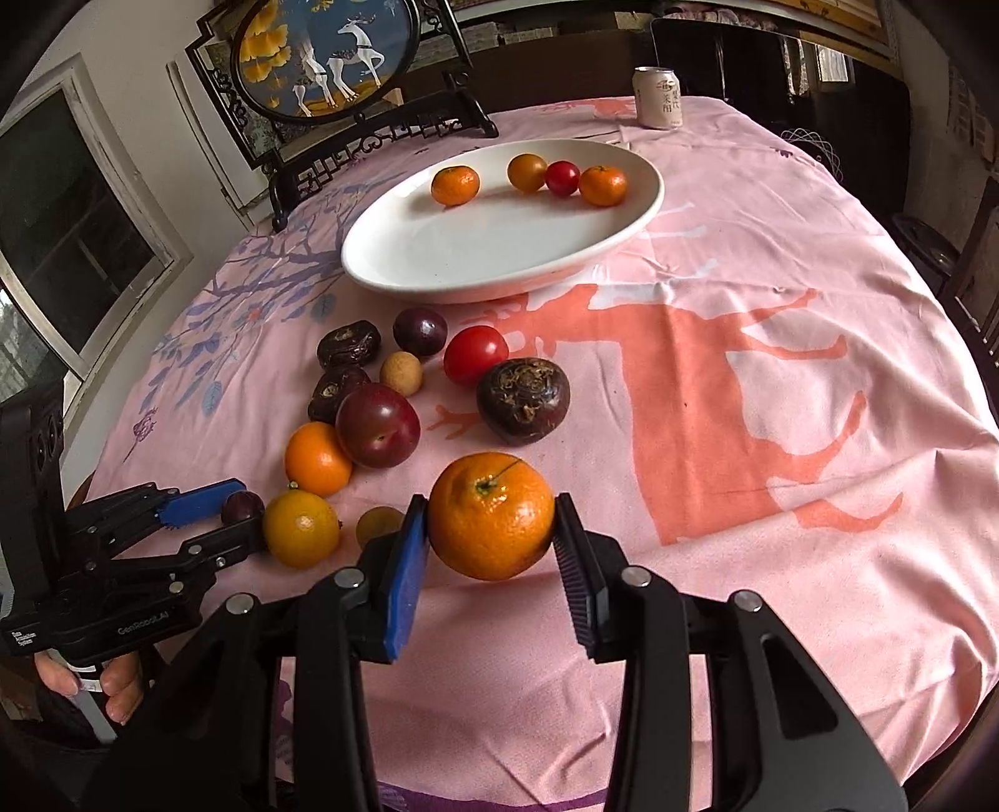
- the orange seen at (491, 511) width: 3.6 centimeters
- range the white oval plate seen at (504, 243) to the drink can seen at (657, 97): 35.2 centimeters
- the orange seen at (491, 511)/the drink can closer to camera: the orange
